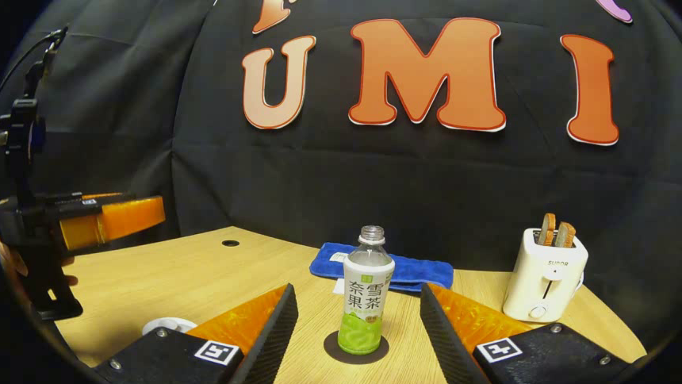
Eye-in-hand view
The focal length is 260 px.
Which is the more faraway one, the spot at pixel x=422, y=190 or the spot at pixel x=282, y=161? The spot at pixel x=282, y=161
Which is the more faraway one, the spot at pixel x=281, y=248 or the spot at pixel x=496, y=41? The spot at pixel x=281, y=248
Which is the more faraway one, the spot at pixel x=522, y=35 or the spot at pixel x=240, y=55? The spot at pixel x=240, y=55
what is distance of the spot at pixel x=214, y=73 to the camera 79.2 cm
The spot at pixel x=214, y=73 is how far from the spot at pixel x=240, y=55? 13.5 cm
